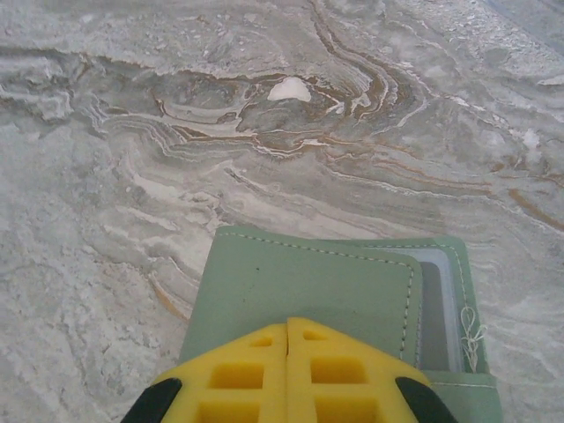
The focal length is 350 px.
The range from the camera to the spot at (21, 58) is 208 millimeters.
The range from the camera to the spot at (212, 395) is 60 millimeters.
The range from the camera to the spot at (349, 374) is 72 millimeters.
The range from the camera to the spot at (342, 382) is 72 millimeters.
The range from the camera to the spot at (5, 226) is 145 millimeters.
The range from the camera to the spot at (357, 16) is 186 millimeters.
